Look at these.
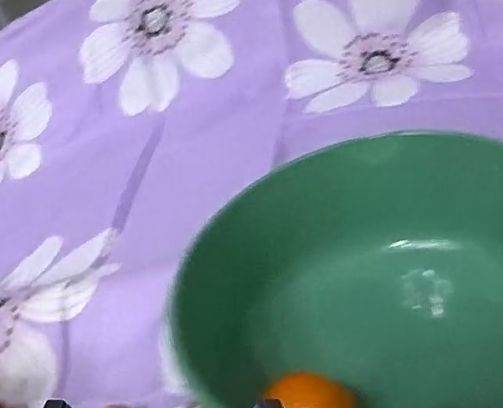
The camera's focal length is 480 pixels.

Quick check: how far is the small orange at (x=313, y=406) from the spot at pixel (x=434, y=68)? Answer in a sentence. The distance separating the small orange at (x=313, y=406) and the spot at pixel (x=434, y=68) is roughly 469 millimetres.
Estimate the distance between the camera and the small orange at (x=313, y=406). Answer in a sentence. From the lens, the small orange at (x=313, y=406) is about 180 millimetres away.
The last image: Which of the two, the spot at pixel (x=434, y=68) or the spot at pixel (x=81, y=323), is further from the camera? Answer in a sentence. Comparing how far the spot at pixel (x=434, y=68) and the spot at pixel (x=81, y=323) are from the camera, the farther is the spot at pixel (x=434, y=68).
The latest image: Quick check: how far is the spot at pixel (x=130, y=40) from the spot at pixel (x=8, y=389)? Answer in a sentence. As the crow flies, the spot at pixel (x=130, y=40) to the spot at pixel (x=8, y=389) is 493 millimetres.
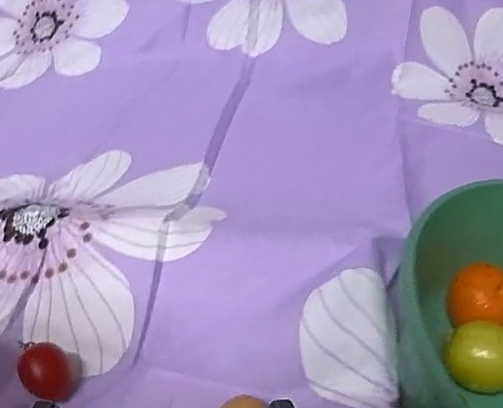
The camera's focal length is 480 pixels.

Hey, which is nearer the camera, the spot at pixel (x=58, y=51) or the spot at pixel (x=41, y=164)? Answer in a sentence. The nearer to the camera, of the spot at pixel (x=58, y=51) and the spot at pixel (x=41, y=164), is the spot at pixel (x=41, y=164).
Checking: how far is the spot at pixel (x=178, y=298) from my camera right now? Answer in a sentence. Measured from the camera, the spot at pixel (x=178, y=298) is 259 millimetres away.
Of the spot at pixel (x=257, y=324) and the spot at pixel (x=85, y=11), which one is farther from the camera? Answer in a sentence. Out of the spot at pixel (x=85, y=11) and the spot at pixel (x=257, y=324), the one further from the camera is the spot at pixel (x=85, y=11).
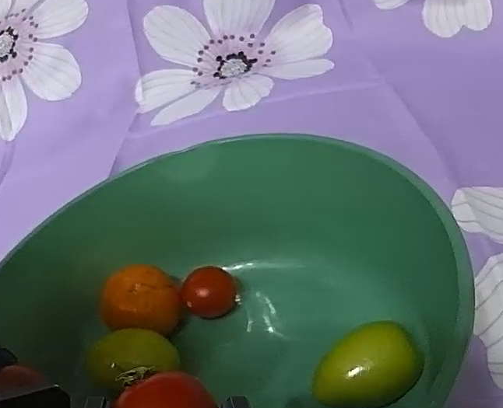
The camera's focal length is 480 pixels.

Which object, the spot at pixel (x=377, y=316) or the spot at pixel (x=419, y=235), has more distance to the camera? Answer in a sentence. Between the spot at pixel (x=377, y=316) and the spot at pixel (x=419, y=235), the one lying at greater depth is the spot at pixel (x=377, y=316).
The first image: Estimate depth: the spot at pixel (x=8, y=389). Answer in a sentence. Relative to the camera, the spot at pixel (x=8, y=389) sits at a depth of 300 millimetres.
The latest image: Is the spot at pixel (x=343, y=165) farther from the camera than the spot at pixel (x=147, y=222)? no
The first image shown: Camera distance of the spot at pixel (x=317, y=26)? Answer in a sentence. As far as I can tell, the spot at pixel (x=317, y=26) is 590 millimetres from the camera.
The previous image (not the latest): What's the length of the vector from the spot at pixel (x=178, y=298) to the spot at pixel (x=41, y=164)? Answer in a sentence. Measured point to point, the spot at pixel (x=178, y=298) and the spot at pixel (x=41, y=164) are 222 millimetres apart.
